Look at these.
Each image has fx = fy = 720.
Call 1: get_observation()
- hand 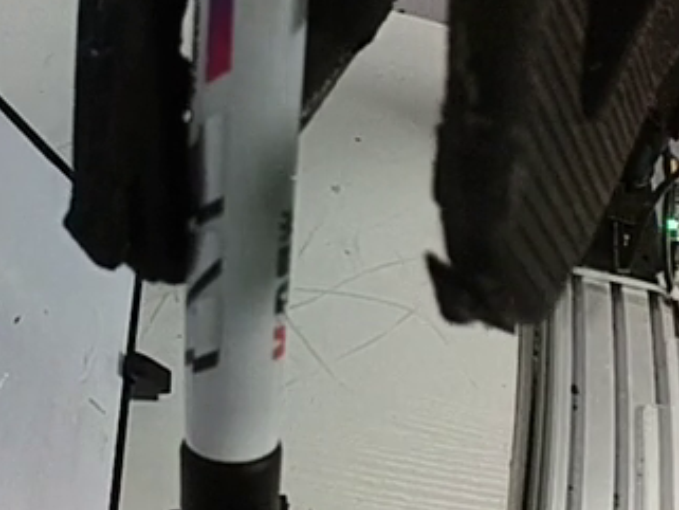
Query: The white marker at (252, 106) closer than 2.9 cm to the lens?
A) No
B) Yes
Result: A) No
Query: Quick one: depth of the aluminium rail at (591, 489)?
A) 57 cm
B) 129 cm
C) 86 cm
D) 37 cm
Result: D) 37 cm
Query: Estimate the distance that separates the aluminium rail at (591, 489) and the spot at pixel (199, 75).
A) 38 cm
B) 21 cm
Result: A) 38 cm
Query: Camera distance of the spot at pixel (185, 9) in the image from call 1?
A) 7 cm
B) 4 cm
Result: A) 7 cm
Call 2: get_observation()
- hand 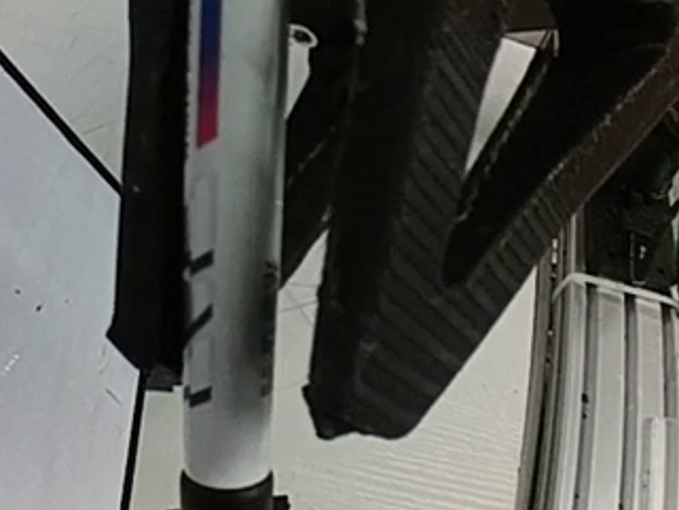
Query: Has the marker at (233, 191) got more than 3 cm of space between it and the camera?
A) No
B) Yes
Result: B) Yes
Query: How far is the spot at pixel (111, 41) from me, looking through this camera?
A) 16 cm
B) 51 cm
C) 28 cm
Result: B) 51 cm
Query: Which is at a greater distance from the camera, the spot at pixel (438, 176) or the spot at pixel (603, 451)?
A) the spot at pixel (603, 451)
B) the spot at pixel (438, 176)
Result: A) the spot at pixel (603, 451)
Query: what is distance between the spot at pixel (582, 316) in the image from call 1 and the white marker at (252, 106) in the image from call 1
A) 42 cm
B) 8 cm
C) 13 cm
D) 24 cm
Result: A) 42 cm
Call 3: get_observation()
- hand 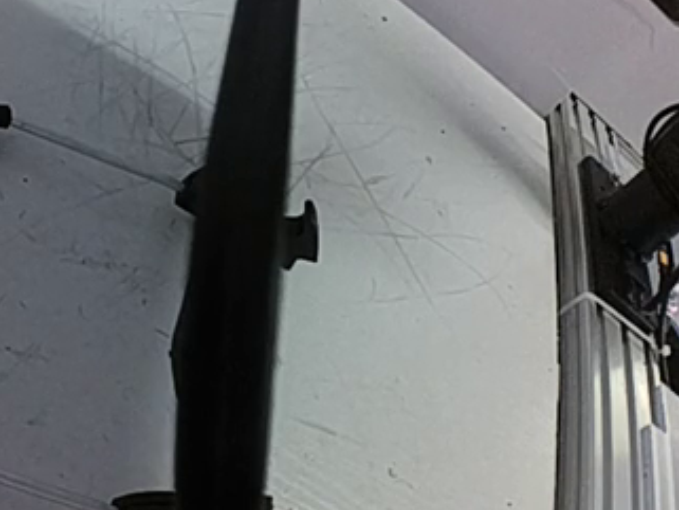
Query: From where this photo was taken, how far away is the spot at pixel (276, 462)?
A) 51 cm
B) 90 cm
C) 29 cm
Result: C) 29 cm
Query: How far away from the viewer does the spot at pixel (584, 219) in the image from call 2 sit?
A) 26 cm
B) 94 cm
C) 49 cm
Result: C) 49 cm
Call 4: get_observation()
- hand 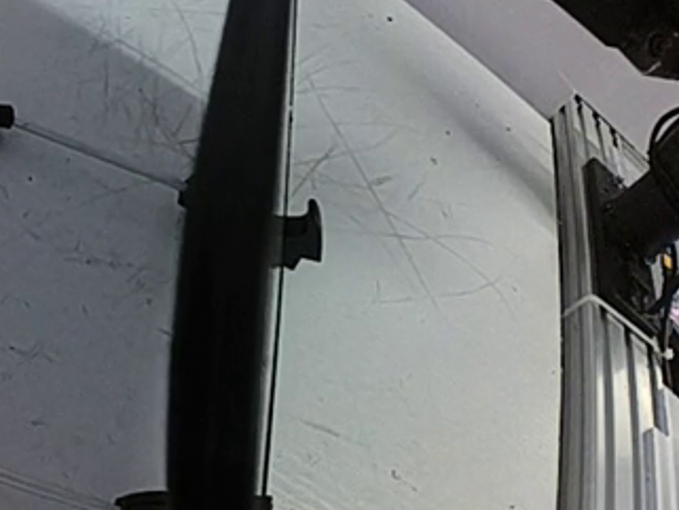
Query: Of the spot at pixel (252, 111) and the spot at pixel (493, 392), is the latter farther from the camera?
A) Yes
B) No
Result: A) Yes
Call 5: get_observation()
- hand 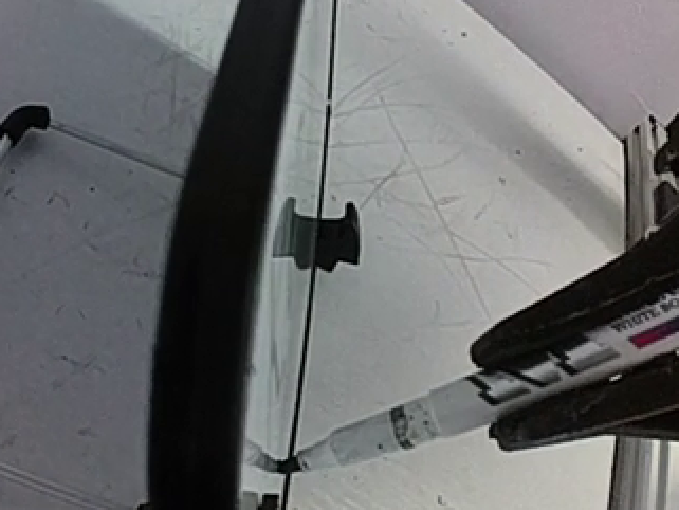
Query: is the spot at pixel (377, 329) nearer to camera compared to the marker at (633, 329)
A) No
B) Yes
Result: A) No
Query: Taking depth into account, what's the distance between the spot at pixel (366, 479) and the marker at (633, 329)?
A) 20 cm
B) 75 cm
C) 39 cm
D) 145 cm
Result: A) 20 cm
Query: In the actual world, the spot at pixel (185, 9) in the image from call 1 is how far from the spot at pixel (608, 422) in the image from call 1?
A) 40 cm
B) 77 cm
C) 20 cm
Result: A) 40 cm
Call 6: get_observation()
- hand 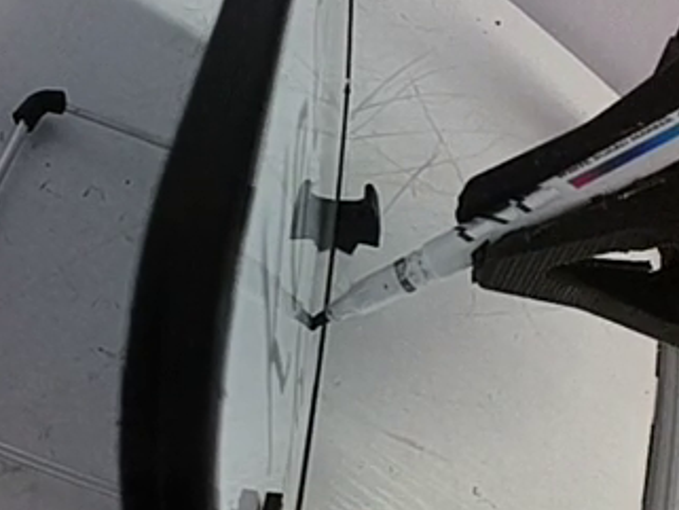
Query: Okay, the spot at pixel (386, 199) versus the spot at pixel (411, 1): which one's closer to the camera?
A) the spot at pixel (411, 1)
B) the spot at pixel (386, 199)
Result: B) the spot at pixel (386, 199)
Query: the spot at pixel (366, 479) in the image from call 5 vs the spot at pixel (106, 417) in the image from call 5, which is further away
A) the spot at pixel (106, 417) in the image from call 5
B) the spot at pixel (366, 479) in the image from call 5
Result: B) the spot at pixel (366, 479) in the image from call 5
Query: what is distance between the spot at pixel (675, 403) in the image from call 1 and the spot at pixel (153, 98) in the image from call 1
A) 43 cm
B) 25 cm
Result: A) 43 cm
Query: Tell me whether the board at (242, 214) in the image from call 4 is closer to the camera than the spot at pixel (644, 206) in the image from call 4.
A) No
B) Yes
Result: B) Yes
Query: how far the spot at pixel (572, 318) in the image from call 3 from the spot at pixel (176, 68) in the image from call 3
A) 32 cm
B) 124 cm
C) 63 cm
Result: A) 32 cm
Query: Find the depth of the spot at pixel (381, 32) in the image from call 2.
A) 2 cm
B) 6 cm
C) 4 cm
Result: B) 6 cm
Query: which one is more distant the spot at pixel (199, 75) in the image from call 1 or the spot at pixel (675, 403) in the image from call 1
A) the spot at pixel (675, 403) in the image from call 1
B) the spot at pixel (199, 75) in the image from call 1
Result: A) the spot at pixel (675, 403) in the image from call 1
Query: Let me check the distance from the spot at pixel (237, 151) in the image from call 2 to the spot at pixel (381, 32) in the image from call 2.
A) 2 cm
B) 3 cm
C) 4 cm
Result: A) 2 cm
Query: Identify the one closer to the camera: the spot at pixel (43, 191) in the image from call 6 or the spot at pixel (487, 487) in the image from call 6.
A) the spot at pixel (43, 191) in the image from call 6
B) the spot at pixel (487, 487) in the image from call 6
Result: A) the spot at pixel (43, 191) in the image from call 6
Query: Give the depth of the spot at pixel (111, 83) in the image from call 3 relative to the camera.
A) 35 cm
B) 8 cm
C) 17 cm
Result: A) 35 cm
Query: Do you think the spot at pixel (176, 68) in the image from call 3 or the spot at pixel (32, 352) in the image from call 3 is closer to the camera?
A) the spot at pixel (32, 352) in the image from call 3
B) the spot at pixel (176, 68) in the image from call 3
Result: A) the spot at pixel (32, 352) in the image from call 3
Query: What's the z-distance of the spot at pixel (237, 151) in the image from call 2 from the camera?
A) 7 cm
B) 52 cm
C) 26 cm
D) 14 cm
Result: A) 7 cm
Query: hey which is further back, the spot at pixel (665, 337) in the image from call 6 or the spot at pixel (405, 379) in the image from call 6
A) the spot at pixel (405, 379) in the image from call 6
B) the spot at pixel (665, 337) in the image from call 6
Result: A) the spot at pixel (405, 379) in the image from call 6
